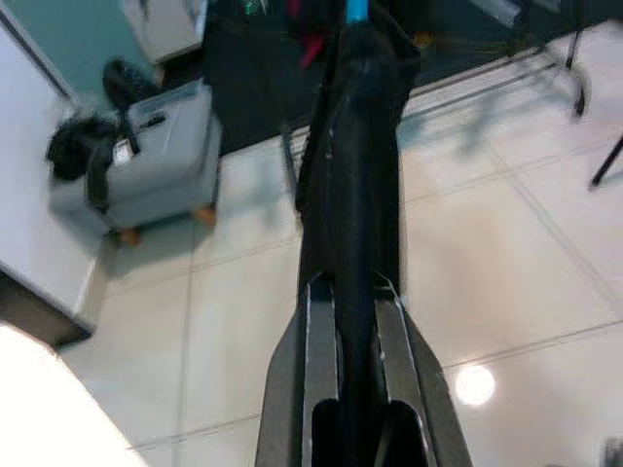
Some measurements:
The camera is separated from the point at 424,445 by 61 millimetres.
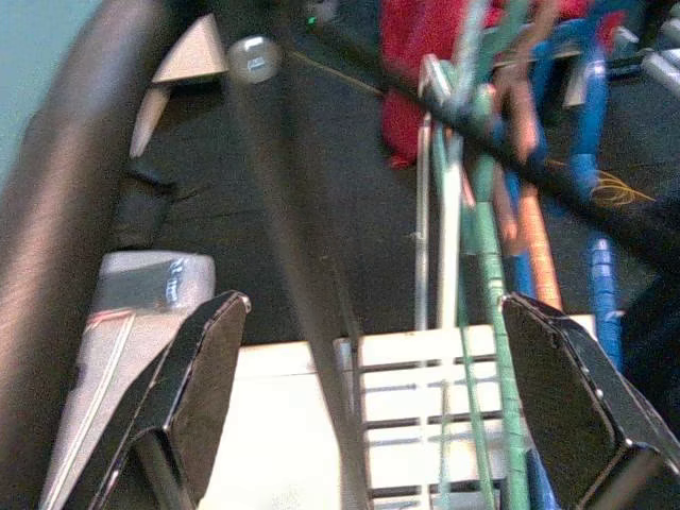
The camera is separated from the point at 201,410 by 80 millimetres.
